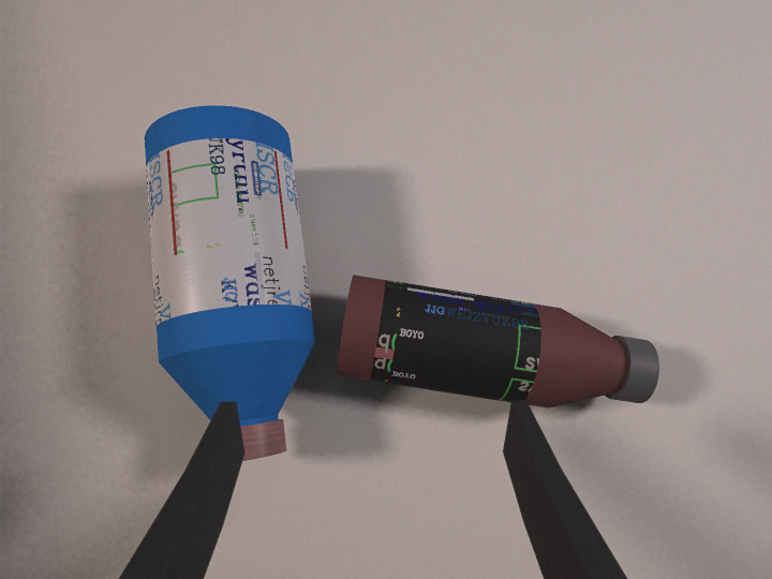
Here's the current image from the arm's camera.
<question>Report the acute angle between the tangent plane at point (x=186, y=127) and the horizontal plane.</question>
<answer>11°.</answer>
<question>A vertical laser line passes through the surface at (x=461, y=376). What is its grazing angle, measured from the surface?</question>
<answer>44°.</answer>
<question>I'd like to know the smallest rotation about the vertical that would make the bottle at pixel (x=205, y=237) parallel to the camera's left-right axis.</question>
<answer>81°.</answer>
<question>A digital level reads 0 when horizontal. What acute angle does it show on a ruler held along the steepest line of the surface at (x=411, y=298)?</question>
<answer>34°.</answer>
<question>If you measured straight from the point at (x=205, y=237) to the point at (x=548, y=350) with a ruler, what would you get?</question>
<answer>5.8 inches.</answer>
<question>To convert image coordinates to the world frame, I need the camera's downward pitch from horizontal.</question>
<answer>77°.</answer>
